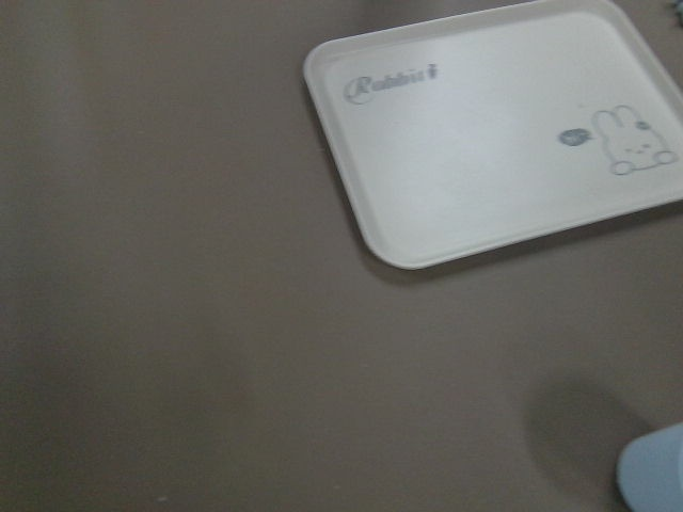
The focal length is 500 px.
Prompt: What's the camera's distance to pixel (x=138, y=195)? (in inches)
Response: 15.0 in

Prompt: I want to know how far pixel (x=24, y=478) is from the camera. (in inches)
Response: 11.9 in

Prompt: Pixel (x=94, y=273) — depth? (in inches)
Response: 13.9 in

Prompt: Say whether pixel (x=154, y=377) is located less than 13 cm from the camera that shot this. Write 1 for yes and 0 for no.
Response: 0

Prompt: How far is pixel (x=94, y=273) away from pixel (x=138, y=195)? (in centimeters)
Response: 6.8 cm

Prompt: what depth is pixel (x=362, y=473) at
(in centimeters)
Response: 31.3 cm

